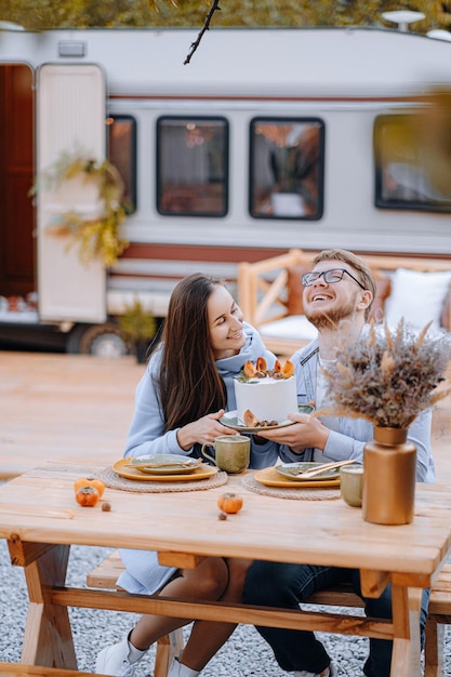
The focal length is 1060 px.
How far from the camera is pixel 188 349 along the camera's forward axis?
292 centimetres

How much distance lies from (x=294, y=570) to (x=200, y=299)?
788 mm

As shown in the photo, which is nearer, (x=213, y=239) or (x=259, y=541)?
(x=259, y=541)

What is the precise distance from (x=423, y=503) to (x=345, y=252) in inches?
32.7

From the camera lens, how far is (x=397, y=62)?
7699 mm

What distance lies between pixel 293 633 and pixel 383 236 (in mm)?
5809

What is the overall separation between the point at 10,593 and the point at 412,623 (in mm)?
2054

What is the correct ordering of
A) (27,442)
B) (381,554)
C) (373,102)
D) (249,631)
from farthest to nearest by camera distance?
(373,102)
(27,442)
(249,631)
(381,554)

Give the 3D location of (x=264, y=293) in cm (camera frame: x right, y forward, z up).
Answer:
(30, 827, 35)

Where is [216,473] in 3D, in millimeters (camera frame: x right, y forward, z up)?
(-21, 2604, -329)

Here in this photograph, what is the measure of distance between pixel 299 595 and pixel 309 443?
0.37m

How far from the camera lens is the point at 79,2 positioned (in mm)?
836

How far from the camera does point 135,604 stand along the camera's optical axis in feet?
8.32

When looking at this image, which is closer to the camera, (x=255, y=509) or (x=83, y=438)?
(x=255, y=509)

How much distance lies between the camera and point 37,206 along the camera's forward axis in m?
8.72

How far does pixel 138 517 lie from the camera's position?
2266 mm

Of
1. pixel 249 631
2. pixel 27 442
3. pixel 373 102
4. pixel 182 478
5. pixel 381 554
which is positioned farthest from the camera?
pixel 373 102

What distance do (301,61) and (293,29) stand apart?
236 millimetres

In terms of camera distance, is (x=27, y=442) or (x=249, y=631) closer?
(x=249, y=631)

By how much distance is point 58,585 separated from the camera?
273cm

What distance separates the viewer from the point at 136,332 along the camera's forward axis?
8.41m

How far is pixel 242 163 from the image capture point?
27.4 feet

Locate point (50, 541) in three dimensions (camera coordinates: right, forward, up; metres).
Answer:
(-0.36, 2.21, -0.42)
